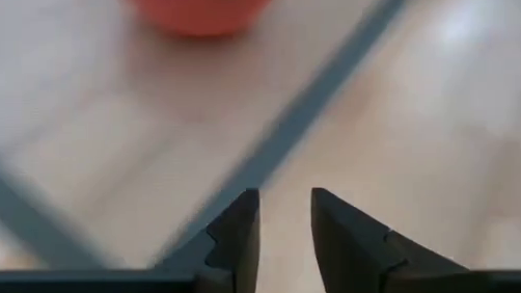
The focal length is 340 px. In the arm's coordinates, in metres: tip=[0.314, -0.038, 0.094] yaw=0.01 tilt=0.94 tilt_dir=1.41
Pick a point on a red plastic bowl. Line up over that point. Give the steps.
Red plastic bowl: at (202, 9)
Spot straight below the gripper: (235, 275)
Gap right in the image ~ -0.038 m
Gap up in the image ~ 0.148 m
Image right, in the arm's axes = (cos(yaw), sin(yaw)) = (cos(0.01), sin(0.01)) = (1.000, 0.010)
Image up, in the arm's axes = (-sin(yaw), cos(yaw)) = (-0.010, 1.000)
Move = gap right * image right + gap up * image up = -0.038 * (1.000, 0.010) + 0.148 * (-0.010, 1.000) = (-0.039, 0.148) m
Target = tip + move = (0.314, -0.038) + (-0.039, 0.148) = (0.275, 0.110) m
Distance to move = sqrt((-0.039)**2 + 0.148**2) = 0.153 m
Lined up before moving (within 0.02 m)? 0.153 >= 0.02, so no
